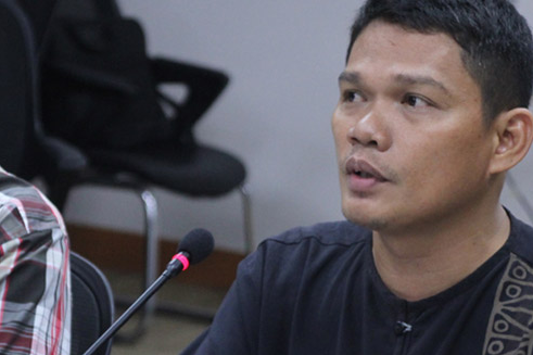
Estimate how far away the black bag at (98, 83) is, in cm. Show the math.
Endpoints: (107, 18), (108, 148)
True size ≈ 27.3 cm
Size in the image = √((108 − 107)² + (148 − 18)²) = 130 px
Focal length ≈ 2680 px
Depth = focal length × true size / size in the image = 2680 × 27.3 / 130 = 562.8 cm
